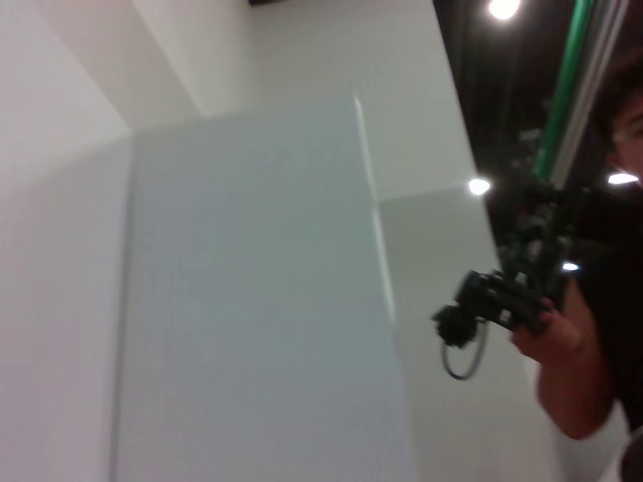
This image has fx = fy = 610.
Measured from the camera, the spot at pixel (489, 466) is 5.6 ft away.
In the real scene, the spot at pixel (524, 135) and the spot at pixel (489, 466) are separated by 15.8 ft, point to point.
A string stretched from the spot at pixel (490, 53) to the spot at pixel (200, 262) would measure 17.0 ft.
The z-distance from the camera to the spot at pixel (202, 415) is 2.5 ft.
